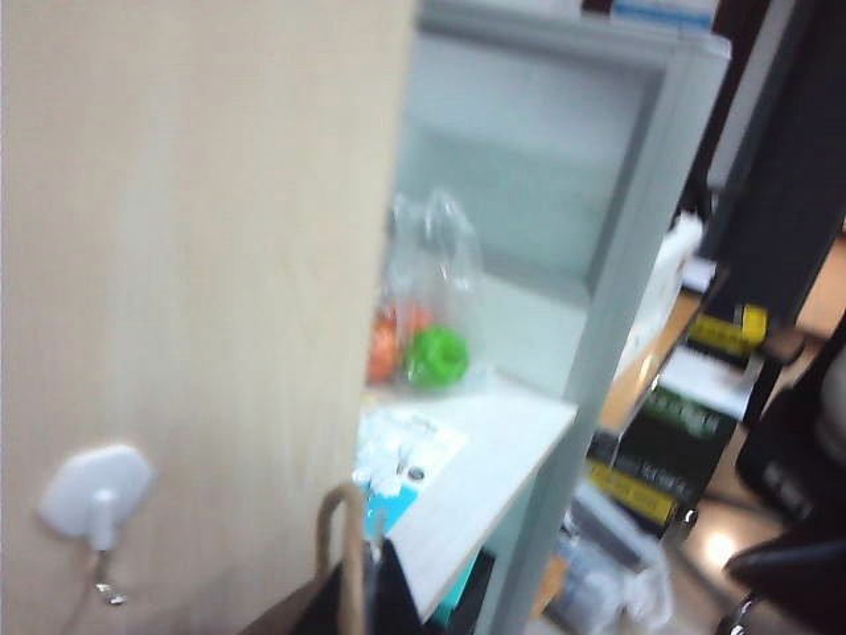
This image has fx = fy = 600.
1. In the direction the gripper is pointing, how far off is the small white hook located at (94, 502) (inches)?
3
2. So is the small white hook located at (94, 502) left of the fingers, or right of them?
left
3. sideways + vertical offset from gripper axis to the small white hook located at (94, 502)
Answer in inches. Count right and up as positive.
(-4, -2)
